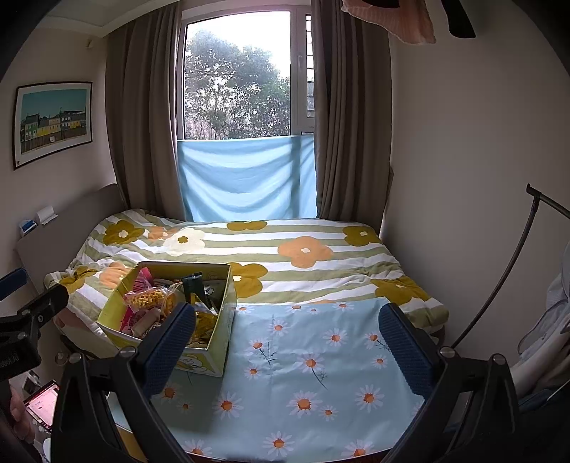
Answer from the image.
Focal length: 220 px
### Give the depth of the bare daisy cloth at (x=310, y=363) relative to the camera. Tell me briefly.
0.40 m from the camera.

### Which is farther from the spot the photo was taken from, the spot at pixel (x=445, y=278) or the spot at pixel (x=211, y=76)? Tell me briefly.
The spot at pixel (x=211, y=76), by depth.

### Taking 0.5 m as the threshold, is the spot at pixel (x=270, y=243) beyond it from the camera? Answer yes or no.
Yes.

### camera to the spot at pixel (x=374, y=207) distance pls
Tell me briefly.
Looks like 1.40 m.

